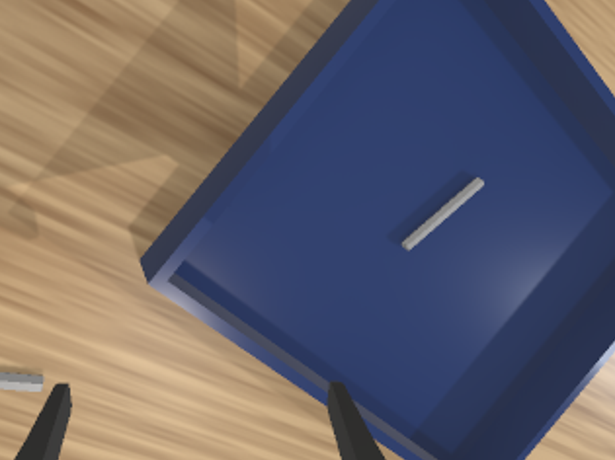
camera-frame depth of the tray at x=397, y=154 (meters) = 0.157
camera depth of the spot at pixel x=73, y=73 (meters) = 0.113
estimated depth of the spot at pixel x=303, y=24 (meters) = 0.135
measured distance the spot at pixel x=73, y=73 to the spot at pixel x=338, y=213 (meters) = 0.084
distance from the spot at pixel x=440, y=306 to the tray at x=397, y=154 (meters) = 0.055
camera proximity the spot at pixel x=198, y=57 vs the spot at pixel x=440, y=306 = spot at pixel x=198, y=57
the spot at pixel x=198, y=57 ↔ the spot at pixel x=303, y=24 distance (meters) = 0.031
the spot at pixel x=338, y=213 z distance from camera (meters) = 0.154
